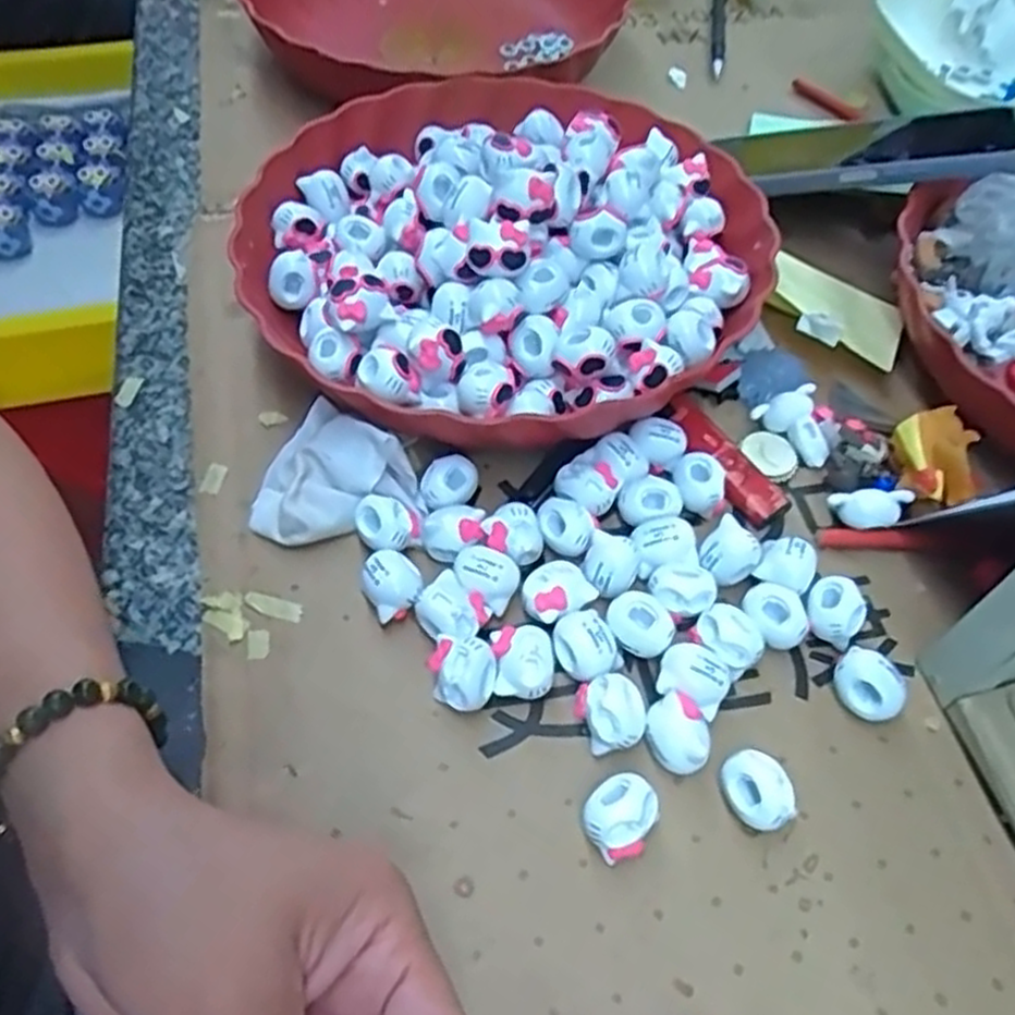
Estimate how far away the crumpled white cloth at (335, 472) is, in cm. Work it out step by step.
Edges: (292, 435), (421, 507)
Real span ≈ 5.9 cm
Span in pixels = sqrt((421 - 292)^2 + (507 - 435)^2) = 148 px
Focal length ≈ 840 px
Distance = focal length * real span / span in pixels = 840 * 5.9 / 148 = 33.5 cm
